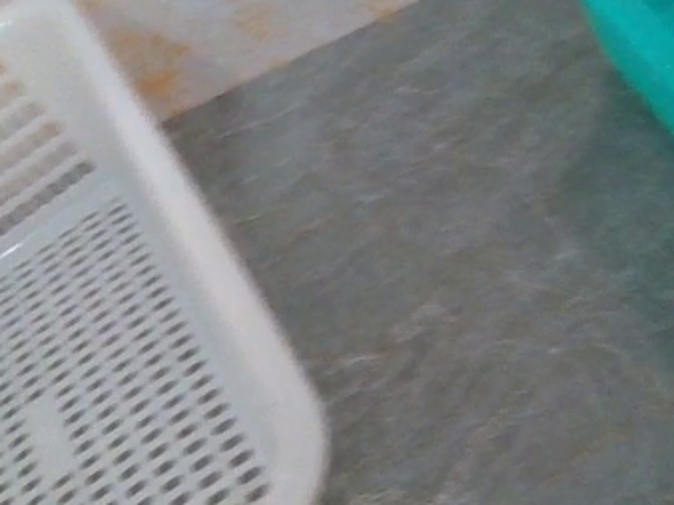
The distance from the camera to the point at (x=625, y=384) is 28.9 cm.
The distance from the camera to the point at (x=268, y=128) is 45.7 cm.
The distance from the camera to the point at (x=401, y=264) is 36.3 cm.
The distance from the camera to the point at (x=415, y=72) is 43.5 cm.
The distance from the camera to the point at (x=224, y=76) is 48.8 cm.
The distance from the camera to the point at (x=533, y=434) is 29.3 cm.
